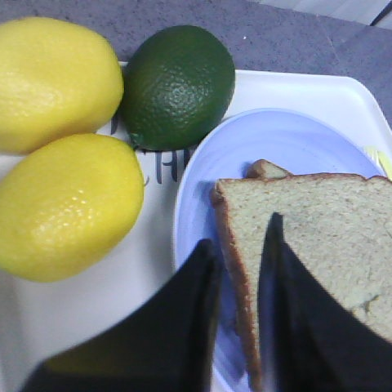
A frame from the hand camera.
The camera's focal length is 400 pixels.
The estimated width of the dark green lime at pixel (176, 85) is 2.6 inches.
